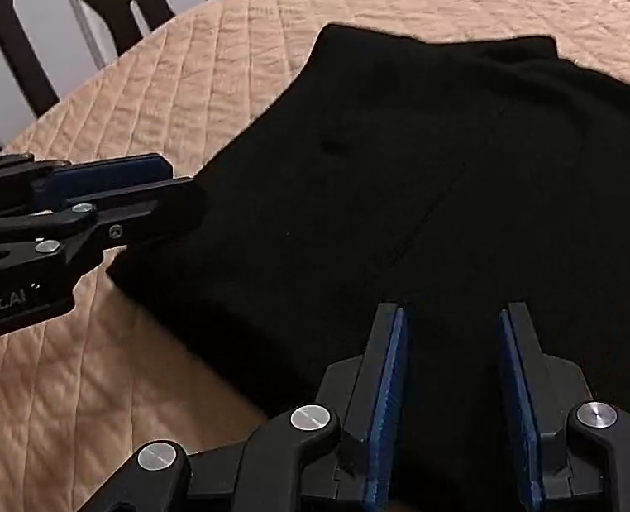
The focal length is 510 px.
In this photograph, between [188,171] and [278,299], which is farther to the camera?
[188,171]

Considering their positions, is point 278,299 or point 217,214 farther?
point 217,214

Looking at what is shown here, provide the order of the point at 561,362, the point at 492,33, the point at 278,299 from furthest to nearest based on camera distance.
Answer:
the point at 492,33, the point at 278,299, the point at 561,362

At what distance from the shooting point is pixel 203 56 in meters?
0.397

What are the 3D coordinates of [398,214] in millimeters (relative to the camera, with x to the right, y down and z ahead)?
(28, -14, 169)

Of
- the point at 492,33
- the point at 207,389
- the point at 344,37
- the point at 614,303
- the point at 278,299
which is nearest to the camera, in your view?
the point at 614,303

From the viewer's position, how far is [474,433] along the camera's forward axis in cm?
11.6

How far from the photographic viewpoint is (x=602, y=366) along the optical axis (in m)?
0.114

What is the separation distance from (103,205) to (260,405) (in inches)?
3.25

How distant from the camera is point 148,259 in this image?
0.190 meters

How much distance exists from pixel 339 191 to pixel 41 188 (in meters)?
0.118

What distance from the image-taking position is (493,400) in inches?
4.66

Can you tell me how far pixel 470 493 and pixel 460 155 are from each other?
0.121m

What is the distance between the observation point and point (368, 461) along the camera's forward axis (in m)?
0.077

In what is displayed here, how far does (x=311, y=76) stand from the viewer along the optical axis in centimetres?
24.7

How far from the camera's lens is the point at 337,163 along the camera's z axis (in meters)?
0.197

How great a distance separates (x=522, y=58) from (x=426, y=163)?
0.107 meters

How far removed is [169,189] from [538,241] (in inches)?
4.84

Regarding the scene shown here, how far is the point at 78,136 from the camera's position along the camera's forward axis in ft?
1.202

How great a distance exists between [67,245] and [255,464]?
3.85 inches

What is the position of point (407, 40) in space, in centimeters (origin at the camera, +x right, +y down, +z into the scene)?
(4.3, -10.8, 23.7)

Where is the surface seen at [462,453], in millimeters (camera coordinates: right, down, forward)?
(33, 49, 114)

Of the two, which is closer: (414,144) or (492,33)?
(414,144)
